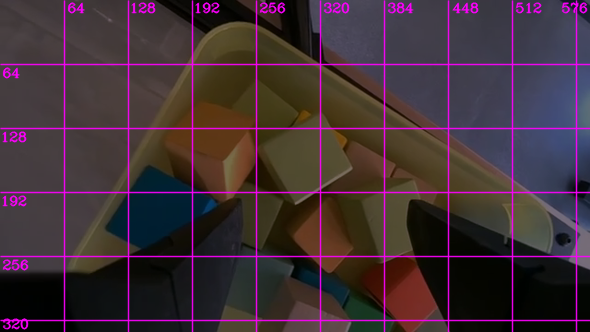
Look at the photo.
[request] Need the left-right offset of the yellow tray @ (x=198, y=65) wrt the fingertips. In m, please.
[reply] Around 0.048 meters to the left.
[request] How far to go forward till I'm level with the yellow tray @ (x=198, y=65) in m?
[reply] That'd be 0.030 meters.
